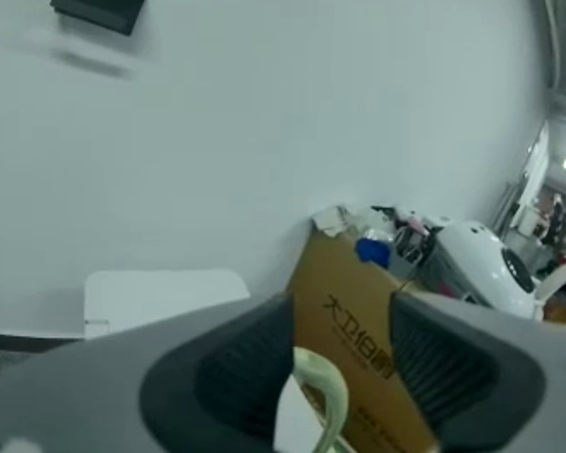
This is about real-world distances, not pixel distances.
The point at (316, 50) lies at a distance from the point at (328, 64) of about 0.057m.
The point at (240, 141) lies at a distance from the point at (527, 206) of about 4.826m.
The point at (364, 383) lies at a distance from the point at (328, 18) of about 1.139m.
The estimated depth of the point at (364, 383) from the camera is 0.807m.
The camera is separated from the point at (364, 115) by 0.795m.
